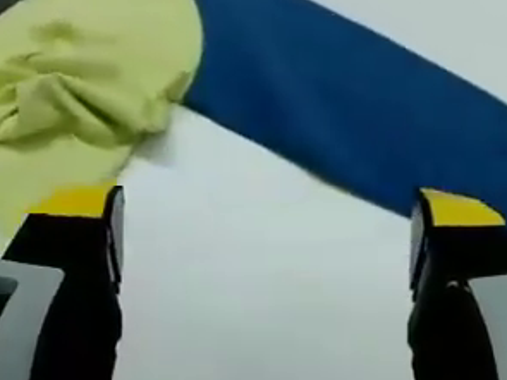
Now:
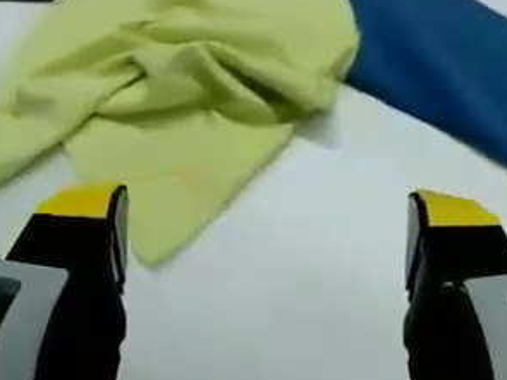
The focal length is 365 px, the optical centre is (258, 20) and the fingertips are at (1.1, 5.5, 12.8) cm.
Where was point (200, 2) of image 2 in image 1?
[72, 33]
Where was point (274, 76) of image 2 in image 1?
[108, 102]
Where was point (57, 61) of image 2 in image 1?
out of view
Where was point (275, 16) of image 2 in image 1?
[130, 43]
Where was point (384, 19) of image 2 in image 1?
[230, 40]
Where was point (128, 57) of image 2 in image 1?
[13, 88]
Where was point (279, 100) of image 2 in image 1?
[115, 124]
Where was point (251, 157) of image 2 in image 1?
[95, 175]
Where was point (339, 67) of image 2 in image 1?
[174, 90]
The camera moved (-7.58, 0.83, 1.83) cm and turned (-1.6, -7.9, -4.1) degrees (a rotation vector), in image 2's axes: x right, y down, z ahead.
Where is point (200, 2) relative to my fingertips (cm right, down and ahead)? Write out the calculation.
Match in image 1: (72, 33)
Lens distortion: too large to triangulate
Estimated depth: about 30.7 cm
Right of the camera = (x - centre x) * depth / focal length = (200 - 258) * 30.7 / 365 = -4.9 cm
Down from the camera = (y - centre y) * depth / focal length = (2 - 20) * 30.7 / 365 = -1.5 cm
Offset = (right, down, depth) - fingertips = (-4.9, -1.5, 30.7) - (1.1, 5.5, 12.8) = (-6.0, -7.0, 17.9) cm
Between the fingers? no
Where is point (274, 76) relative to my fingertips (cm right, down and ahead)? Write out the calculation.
Match in image 1: (108, 102)
Lens distortion: too large to triangulate
Estimated depth: about 21.0 cm
Right of the camera = (x - centre x) * depth / focal length = (274 - 258) * 21.0 / 365 = 0.9 cm
Down from the camera = (y - centre y) * depth / focal length = (76 - 20) * 21.0 / 365 = 3.2 cm
Offset = (right, down, depth) - fingertips = (0.9, 3.2, 21.0) - (1.1, 5.5, 12.8) = (-0.2, -2.3, 8.2) cm
Between the fingers? no
